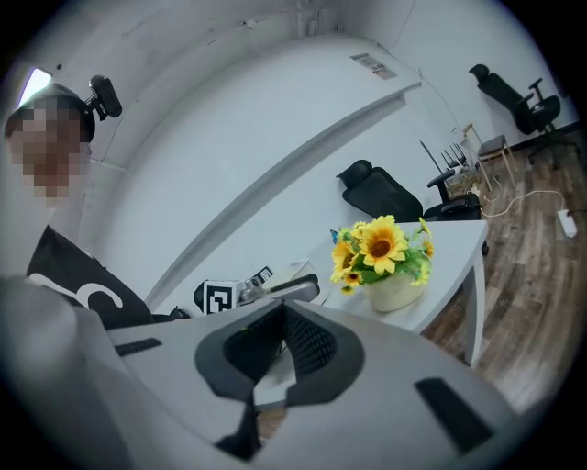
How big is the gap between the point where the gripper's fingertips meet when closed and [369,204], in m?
1.02

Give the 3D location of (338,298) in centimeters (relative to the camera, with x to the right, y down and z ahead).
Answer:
(14.3, 18.7, 37.5)

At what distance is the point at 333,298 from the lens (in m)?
0.39

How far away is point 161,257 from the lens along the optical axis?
1.07 meters

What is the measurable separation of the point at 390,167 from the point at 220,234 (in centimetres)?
168.3

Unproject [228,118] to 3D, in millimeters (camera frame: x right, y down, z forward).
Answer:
(-550, -1043, 969)

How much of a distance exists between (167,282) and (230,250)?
0.95m

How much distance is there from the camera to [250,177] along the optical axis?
3.256 ft

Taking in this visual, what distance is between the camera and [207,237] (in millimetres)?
1167

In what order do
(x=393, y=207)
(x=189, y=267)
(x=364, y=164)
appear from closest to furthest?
(x=393, y=207) < (x=364, y=164) < (x=189, y=267)

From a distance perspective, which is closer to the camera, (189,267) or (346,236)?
(346,236)

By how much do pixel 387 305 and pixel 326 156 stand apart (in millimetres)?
1198

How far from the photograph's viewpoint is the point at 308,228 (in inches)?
44.74

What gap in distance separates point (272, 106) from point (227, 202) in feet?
3.04

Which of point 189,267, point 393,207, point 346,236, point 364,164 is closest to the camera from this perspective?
point 346,236

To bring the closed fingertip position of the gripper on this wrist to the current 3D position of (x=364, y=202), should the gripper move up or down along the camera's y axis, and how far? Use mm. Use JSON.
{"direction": "up", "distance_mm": 288}

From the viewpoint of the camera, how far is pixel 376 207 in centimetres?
88.7

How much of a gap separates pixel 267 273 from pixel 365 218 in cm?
97.3

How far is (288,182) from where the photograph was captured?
1.11 metres

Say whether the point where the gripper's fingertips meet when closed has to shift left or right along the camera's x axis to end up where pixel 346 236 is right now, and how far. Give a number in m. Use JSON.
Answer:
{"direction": "right", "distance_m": 0.111}

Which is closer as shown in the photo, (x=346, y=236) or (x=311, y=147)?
(x=346, y=236)

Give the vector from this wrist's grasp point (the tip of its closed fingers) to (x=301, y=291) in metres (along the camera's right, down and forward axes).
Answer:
(0.025, 0.037, 0.106)

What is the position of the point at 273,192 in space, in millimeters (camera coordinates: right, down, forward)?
(-137, -357, 1123)

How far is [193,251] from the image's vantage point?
1.18m

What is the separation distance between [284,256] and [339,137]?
1.18 meters

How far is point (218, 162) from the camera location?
1.00 metres
